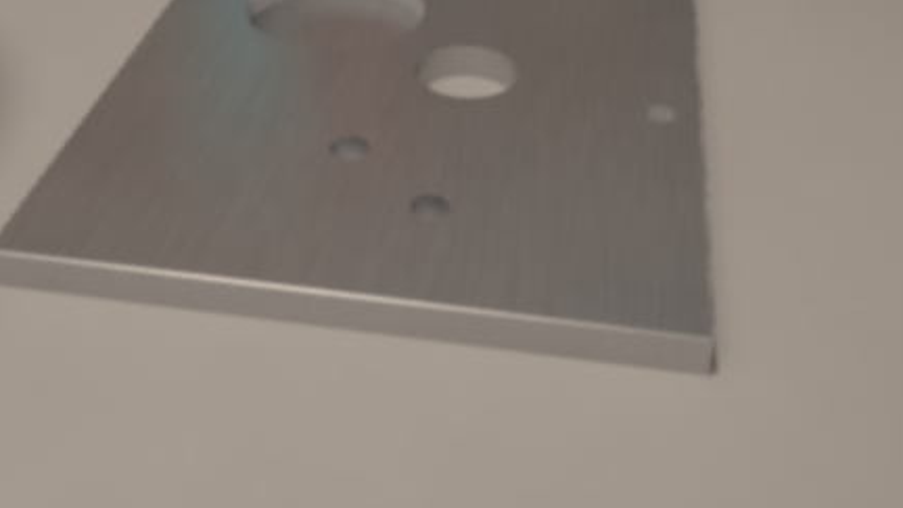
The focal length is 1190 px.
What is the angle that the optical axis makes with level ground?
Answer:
39 deg
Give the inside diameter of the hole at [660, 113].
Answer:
0.7 centimetres
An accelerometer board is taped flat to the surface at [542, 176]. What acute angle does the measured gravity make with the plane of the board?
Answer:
90 deg
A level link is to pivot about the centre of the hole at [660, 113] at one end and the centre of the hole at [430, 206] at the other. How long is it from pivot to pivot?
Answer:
5.8 centimetres
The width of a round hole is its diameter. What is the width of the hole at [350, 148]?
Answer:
0.8 centimetres
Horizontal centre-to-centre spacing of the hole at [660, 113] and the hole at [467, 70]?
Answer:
4.3 centimetres
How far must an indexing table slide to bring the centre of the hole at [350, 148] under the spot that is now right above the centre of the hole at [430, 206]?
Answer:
2.5 centimetres
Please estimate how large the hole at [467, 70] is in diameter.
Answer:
2.2 centimetres
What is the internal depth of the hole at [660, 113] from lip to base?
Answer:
0.3 centimetres
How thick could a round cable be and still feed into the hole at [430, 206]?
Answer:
0.7 centimetres
